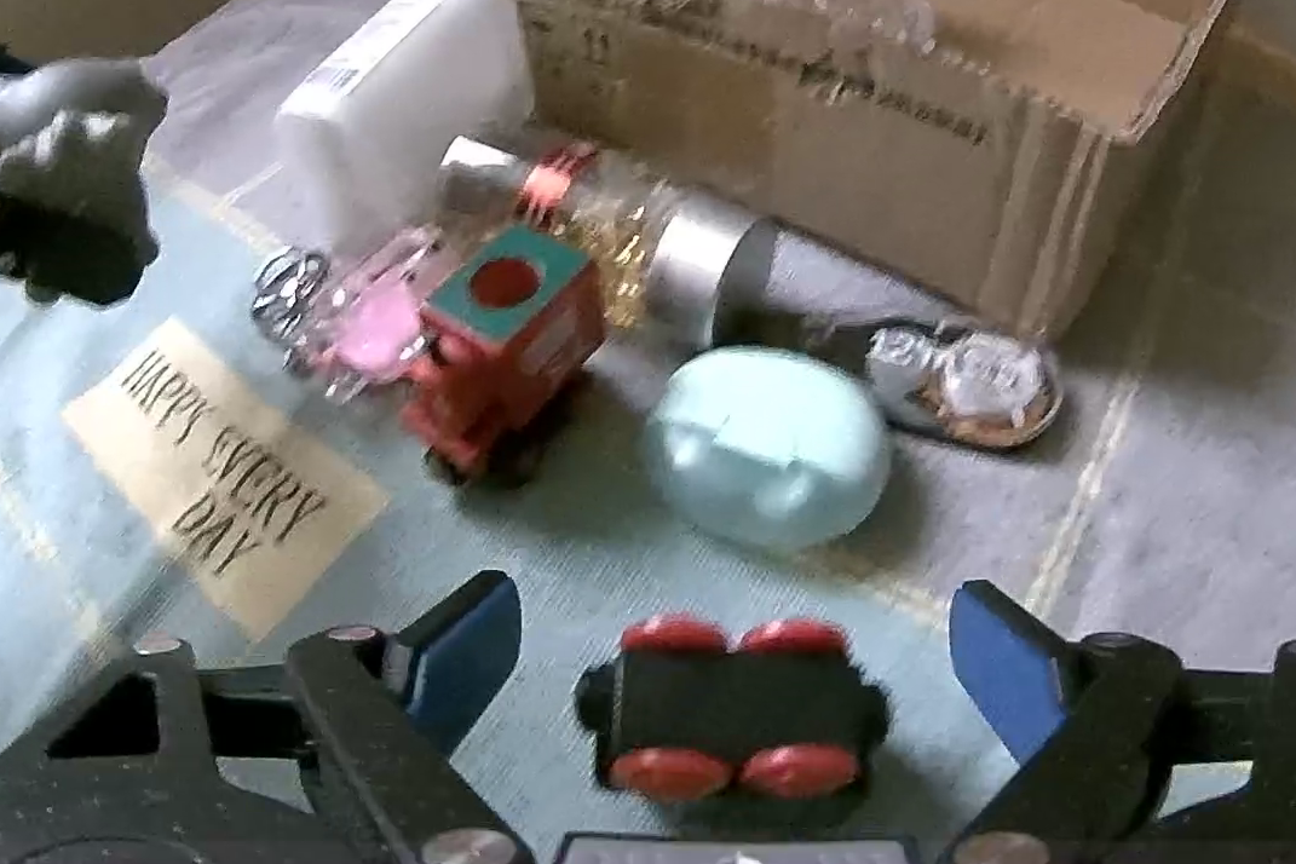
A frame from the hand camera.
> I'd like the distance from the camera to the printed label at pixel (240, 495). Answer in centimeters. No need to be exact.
22 cm
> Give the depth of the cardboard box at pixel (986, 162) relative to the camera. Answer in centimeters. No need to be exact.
22 cm
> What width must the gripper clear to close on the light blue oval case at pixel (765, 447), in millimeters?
57 mm
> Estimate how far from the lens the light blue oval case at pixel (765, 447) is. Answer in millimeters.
207 mm
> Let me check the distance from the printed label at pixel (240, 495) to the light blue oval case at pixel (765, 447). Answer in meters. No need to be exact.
0.14 m
